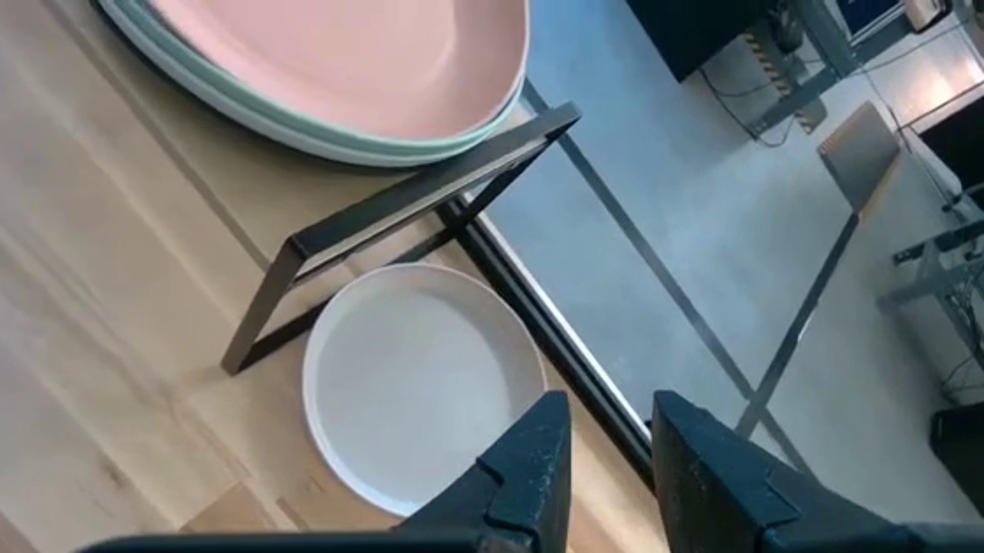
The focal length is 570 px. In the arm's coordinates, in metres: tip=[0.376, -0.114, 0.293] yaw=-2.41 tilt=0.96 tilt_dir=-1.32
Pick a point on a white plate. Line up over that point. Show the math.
White plate: pixel (422, 387)
Spot straight below the gripper: (296, 533)
Error right in the picture ~ 0.068 m
Error up in the picture ~ 0.106 m
Picture right, in the arm's axes = (cos(yaw), sin(yaw)) = (cos(-2.41), sin(-2.41)) = (-0.744, -0.668)
Picture up, in the arm's axes = (-sin(yaw), cos(yaw)) = (0.668, -0.744)
Move = error right * picture right + error up * picture up = 0.068 * (-0.744, -0.668) + 0.106 * (0.668, -0.744) = (0.020, -0.124) m
Goal = tip + move = (0.376, -0.114) + (0.020, -0.124) = (0.396, -0.238) m
Length of the move = sqrt(0.020**2 + (-0.124)**2) = 0.126 m
Lined up already (within 0.02 m)? 0.126 >= 0.02, so no
